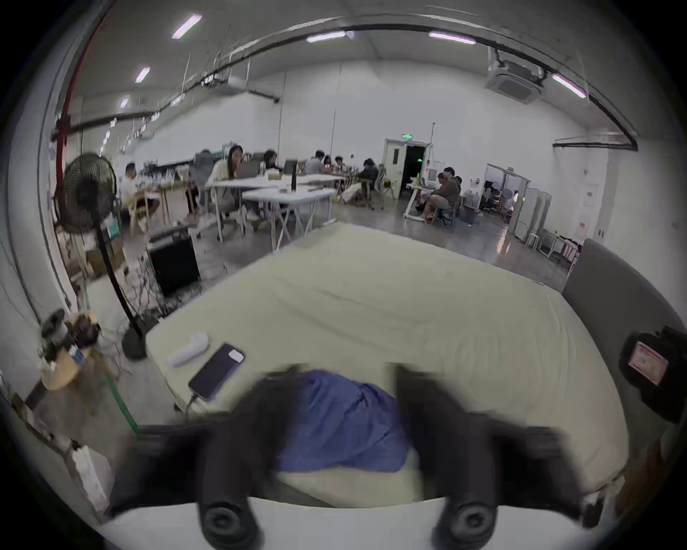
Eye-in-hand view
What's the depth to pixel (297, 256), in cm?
Approx. 95.3 cm
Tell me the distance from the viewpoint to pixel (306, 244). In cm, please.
Approx. 110.0 cm
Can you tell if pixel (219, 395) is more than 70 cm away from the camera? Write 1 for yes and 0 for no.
0
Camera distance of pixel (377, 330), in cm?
Approx. 60.3 cm
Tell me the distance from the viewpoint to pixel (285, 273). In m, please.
Approx. 0.813 m
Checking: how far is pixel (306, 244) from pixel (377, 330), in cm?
Approx. 67.8 cm
